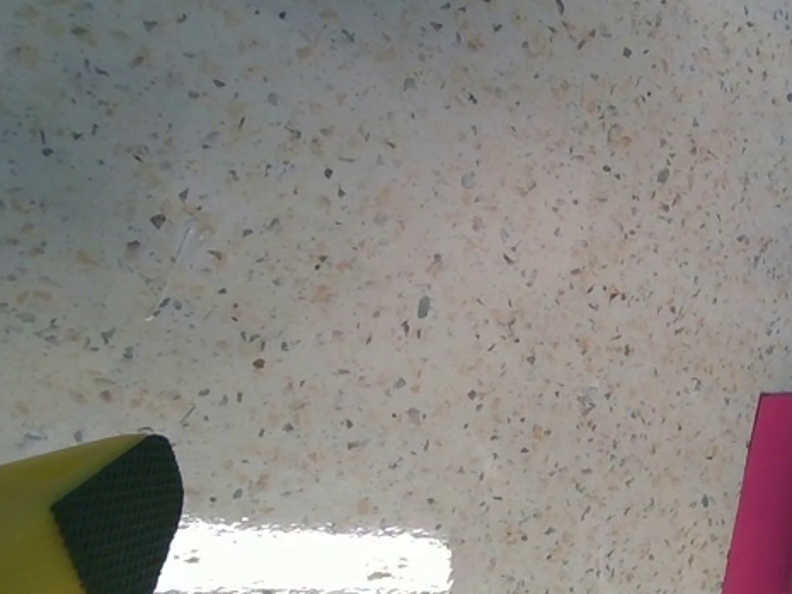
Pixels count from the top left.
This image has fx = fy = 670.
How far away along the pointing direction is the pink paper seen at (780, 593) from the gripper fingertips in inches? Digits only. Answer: 4
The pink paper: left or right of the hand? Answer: right
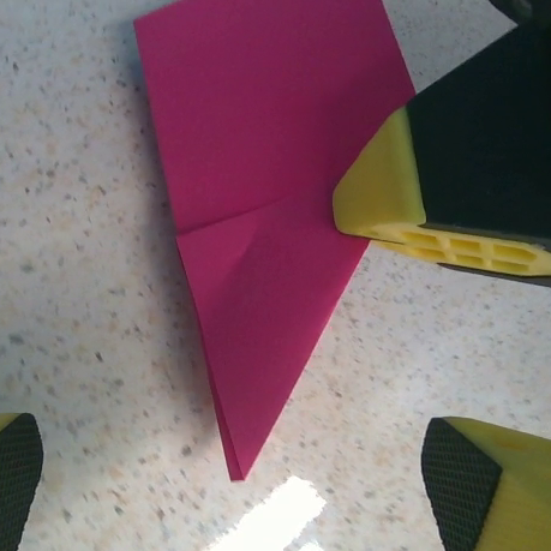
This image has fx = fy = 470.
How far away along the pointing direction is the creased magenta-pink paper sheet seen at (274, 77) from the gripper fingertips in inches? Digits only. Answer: 5
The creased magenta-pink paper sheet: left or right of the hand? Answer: right
